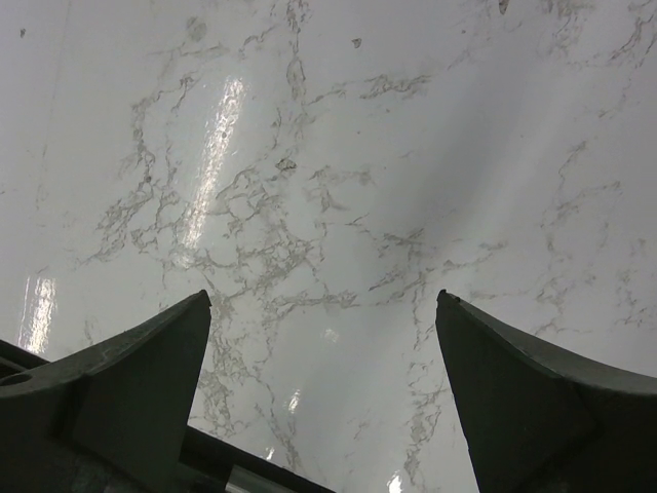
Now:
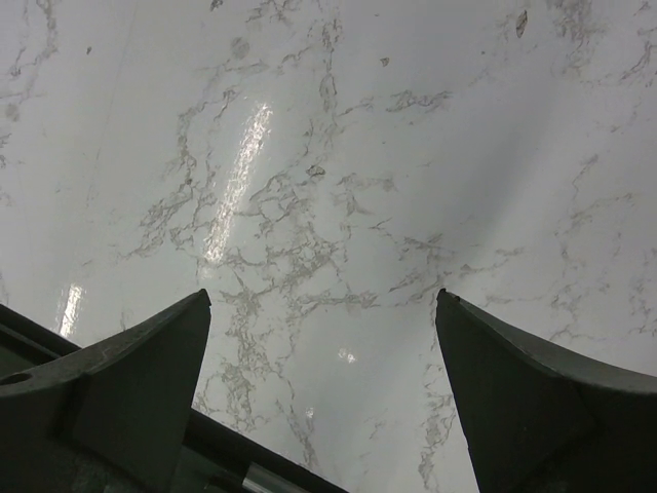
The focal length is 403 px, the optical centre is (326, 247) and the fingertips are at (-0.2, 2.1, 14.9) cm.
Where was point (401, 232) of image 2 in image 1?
[380, 228]
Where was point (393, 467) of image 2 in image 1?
[379, 466]
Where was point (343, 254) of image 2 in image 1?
[319, 252]
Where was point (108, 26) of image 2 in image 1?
[42, 4]
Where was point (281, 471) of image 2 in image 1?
[265, 474]
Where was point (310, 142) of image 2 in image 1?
[278, 133]
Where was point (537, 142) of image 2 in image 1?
[521, 129]
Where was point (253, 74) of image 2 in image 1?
[212, 59]
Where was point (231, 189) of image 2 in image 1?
[195, 186]
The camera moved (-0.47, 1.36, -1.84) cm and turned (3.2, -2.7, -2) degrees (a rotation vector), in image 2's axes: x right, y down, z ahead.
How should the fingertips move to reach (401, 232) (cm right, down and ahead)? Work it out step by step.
In image 1: (380, 228)
Lens distortion: small
Without the rotation = (380, 228) rotated by (-3.2, 2.7, 2) degrees = (400, 253)
Shift in y = 253 - 232 = 21 px
Pixels from centre = 253 - 247 = 6 px
Depth = (focal length * move down - pixels from centre * move ahead) / shift = (403 * 1.36 - 6 * (-1.84)) / 21 = (548.08 - (-11.04)) / 21 = 559.12 / 21 = 26.6 cm
Right of the camera = (x - centre x) * depth / focal length = (401 - 326) * 26.6 / 403 = 5.0 cm
Down from the camera = (y - centre y) * depth / focal length = (232 - 247) * 26.6 / 403 = -1.0 cm
Offset = (right, down, depth) - fingertips = (5.0, -1.0, 26.6) - (-0.2, 2.1, 14.9) = (5.2, -3.1, 11.7) cm
If I closed now, would that point be between the fingertips? no
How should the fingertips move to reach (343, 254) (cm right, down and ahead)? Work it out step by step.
In image 1: (319, 252)
Lens distortion: small
Without the rotation = (319, 252) rotated by (-3.2, 2.7, 2) degrees = (337, 275)
Shift in y = 275 - 254 = 21 px
Pixels from centre = 275 - 247 = 28 px
Depth = (focal length * move down - pixels from centre * move ahead) / shift = (403 * 1.36 - 28 * (-1.84)) / 21 = (548.08 - (-51.52)) / 21 = 599.6 / 21 = 28.6 cm
Right of the camera = (x - centre x) * depth / focal length = (343 - 326) * 28.6 / 403 = 1.2 cm
Down from the camera = (y - centre y) * depth / focal length = (254 - 247) * 28.6 / 403 = 0.5 cm
Offset = (right, down, depth) - fingertips = (1.2, 0.5, 28.6) - (-0.2, 2.1, 14.9) = (1.4, -1.6, 13.7) cm
If I closed now, would that point be between the fingertips? no
